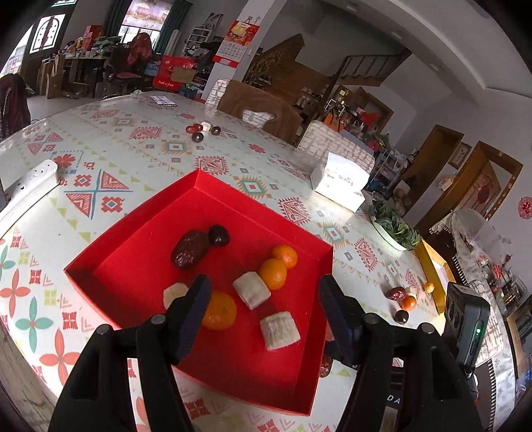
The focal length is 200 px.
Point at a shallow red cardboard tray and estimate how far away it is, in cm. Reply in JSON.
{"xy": [122, 273], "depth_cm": 16.0}
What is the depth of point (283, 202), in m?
0.39
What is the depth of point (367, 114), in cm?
257.4
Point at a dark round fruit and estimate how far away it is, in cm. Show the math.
Location: (218, 236)
Edges: (219, 225), (219, 246)
Apparent size = 246 - 225 = 21 px
Physical size ≈ 2.5 cm
Distance from the camera = focal length * physical size / apparent size = 200 * 2.5 / 21 = 23.8 cm
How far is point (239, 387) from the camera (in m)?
0.13
